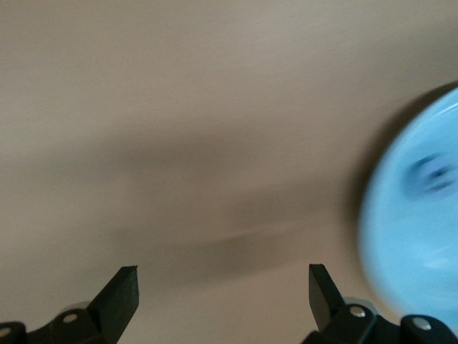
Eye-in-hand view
fingertips to the blue plate at (429,239), forward component along the gripper's axis only?
[A] 4.0in
[B] 2.1in
-> B
How far does the blue plate at (429,239) sit to either side of the jaws?
[A] left 6.0in
[B] right 6.0in
-> B
